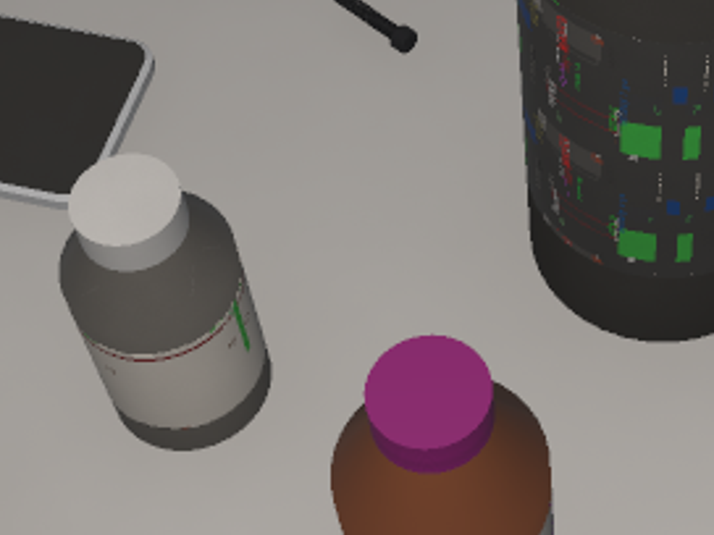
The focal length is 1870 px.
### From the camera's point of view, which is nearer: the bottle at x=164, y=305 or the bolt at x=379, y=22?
Comparing the bottle at x=164, y=305 with the bolt at x=379, y=22, the nearer to the camera is the bottle.

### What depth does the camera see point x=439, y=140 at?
The distance between the camera and point x=439, y=140 comes out to 0.647 metres.

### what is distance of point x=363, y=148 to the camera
The distance from the camera to point x=363, y=148 is 0.648 metres.

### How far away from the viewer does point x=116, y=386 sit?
Relative to the camera, point x=116, y=386 sits at a depth of 0.569 metres.

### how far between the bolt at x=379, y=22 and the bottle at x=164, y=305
Measured in 3D, the distance from the bolt at x=379, y=22 to the bottle at x=164, y=305 is 0.179 metres.

